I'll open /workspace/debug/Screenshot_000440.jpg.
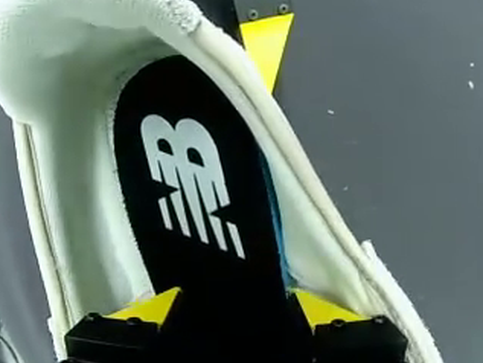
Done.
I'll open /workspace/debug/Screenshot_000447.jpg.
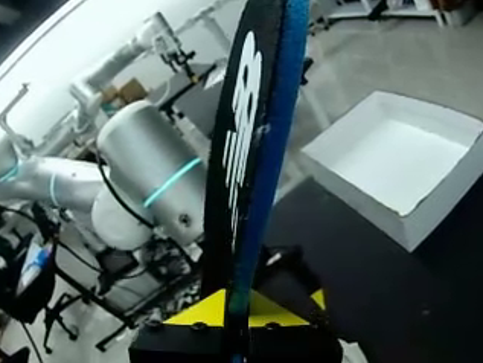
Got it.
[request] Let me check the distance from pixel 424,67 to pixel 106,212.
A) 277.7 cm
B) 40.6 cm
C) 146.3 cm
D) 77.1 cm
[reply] A
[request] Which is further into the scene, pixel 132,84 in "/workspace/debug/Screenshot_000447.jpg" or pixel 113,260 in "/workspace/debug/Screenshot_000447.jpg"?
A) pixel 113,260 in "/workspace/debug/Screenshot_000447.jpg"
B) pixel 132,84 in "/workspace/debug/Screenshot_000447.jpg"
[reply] B
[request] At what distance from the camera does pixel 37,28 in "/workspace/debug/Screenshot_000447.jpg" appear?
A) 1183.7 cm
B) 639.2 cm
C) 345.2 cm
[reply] C
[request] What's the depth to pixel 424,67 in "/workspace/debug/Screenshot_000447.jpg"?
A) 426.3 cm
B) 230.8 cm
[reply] B
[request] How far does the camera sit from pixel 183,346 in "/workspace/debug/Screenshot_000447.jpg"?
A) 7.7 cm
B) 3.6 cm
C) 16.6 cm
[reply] A
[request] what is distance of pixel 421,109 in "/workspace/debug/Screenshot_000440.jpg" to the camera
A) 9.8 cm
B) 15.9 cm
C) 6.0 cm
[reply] B
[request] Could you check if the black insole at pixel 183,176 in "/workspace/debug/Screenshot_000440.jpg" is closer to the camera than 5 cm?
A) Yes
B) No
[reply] B
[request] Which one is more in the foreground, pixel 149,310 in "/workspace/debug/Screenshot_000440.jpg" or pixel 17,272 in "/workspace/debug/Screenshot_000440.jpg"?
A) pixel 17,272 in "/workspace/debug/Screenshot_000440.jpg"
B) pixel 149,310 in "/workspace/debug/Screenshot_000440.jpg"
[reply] B
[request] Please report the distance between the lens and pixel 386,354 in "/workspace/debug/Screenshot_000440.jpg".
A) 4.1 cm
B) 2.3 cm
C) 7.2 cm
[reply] C
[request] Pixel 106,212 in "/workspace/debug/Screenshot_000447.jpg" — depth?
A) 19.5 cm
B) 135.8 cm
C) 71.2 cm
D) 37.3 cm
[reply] D
